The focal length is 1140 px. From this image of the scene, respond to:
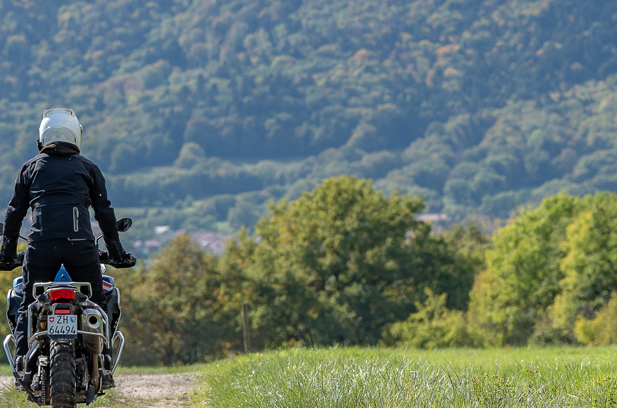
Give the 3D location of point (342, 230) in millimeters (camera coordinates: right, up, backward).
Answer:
(2066, -1604, -70901)

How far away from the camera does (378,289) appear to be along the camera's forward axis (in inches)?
2824

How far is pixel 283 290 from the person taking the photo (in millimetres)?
68482

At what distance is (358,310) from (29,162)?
2405 inches

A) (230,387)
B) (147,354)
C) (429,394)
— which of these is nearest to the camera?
(429,394)

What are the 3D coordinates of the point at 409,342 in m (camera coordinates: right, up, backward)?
(5.83, -8.03, -67.40)

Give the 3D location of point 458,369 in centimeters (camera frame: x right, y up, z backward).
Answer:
(175, -194, -1369)

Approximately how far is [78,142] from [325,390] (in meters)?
3.06

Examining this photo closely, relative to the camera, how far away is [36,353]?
9.52 metres

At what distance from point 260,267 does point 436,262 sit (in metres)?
11.5

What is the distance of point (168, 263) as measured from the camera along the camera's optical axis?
6925 centimetres

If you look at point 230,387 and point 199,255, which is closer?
point 230,387

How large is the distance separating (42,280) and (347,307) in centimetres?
5938

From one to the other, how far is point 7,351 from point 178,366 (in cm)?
1348

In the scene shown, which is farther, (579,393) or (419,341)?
(419,341)

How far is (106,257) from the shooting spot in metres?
10.1

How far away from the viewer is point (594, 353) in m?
24.0

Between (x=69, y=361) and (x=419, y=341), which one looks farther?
(x=419, y=341)

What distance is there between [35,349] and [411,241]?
64.8 meters

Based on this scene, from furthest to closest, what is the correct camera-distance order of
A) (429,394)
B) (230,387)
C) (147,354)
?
(147,354) > (230,387) > (429,394)

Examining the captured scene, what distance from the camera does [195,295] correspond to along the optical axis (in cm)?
6774

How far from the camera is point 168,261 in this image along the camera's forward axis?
2731 inches

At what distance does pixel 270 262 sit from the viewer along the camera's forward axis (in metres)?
71.2
